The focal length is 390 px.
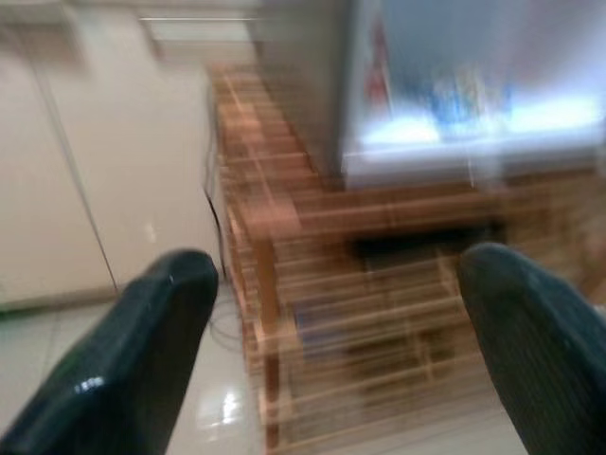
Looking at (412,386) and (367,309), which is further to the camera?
(412,386)

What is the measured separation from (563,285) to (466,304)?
0.029 m

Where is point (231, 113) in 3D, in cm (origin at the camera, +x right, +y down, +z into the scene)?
(-11.2, -17.2, 57.1)

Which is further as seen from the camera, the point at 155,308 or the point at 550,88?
the point at 550,88

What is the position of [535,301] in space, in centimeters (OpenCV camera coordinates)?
(4.2, 1.3, 7.0)

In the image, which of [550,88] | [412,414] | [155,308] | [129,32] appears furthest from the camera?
[412,414]

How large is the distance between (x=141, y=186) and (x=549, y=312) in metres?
0.881

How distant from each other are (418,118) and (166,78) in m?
0.503

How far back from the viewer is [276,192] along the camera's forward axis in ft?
1.345

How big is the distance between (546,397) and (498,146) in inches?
17.27

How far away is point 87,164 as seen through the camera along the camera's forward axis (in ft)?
2.591

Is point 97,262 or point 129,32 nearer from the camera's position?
point 129,32

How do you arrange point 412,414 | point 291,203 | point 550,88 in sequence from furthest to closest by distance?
point 412,414
point 550,88
point 291,203

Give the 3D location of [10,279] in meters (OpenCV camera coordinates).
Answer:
(-0.691, 0.117, 0.891)

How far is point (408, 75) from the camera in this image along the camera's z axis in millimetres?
545

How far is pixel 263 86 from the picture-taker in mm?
699

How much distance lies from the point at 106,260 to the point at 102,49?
0.483 metres

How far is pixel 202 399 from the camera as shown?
859 mm

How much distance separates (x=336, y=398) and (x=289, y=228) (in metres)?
0.579

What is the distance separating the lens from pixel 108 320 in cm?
6.5

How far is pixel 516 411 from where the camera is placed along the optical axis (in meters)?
0.075

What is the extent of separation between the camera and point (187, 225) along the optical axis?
921 mm

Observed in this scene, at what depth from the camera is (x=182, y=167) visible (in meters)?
0.837
